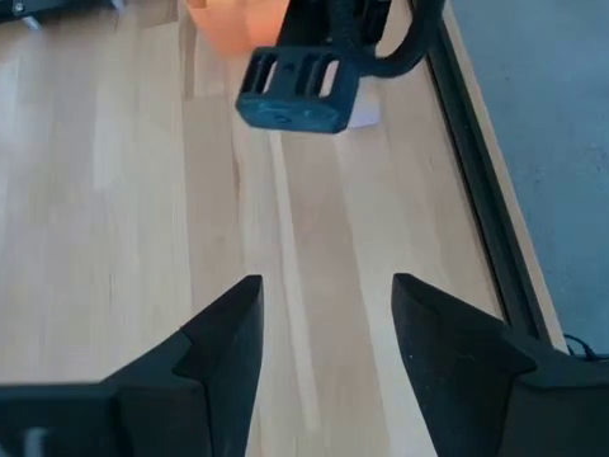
### Can you measure point (x=211, y=177) to point (x=560, y=198)? Use centimetres.
112.7 cm

### What's the depth to point (x=209, y=224)? Use centimetres.
36.5 cm

### How far away does point (x=305, y=154) sit from the point where this was shot? Use centimetres.
37.7 cm

### In the actual world, point (x=284, y=137) is how far from point (x=538, y=86)? Use centimetres.
121.6 cm

### Checking: how far is point (x=209, y=224) from point (x=305, y=154)? Use centimetres.
10.7 cm

### For this image, determine the depth of point (x=345, y=324). Use centimetres.
32.5 cm

### Quick one: point (x=560, y=198) or point (x=284, y=137), which is farther out from the camera?
Point (x=560, y=198)

